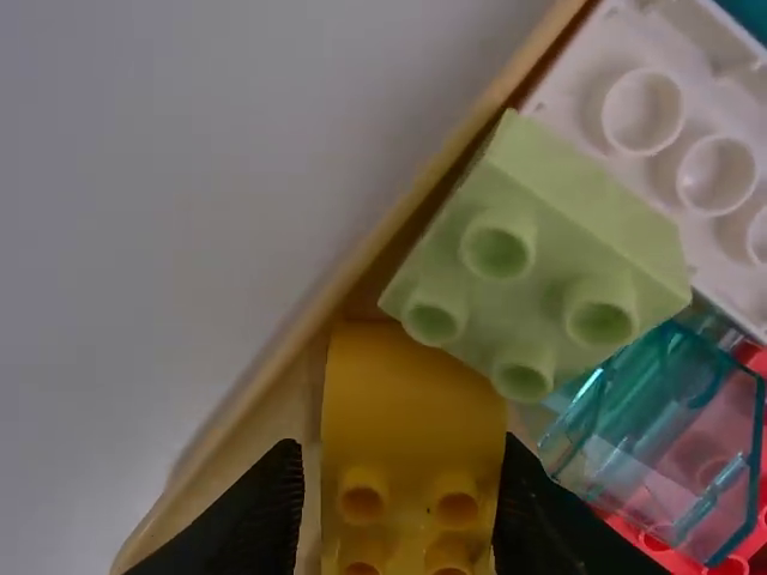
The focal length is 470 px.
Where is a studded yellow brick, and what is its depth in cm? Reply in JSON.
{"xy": [414, 412], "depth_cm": 8.1}
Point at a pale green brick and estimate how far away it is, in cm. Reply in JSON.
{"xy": [539, 256], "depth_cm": 6.6}
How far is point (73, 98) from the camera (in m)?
0.094
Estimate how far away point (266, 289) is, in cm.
10.2
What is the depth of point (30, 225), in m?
0.101
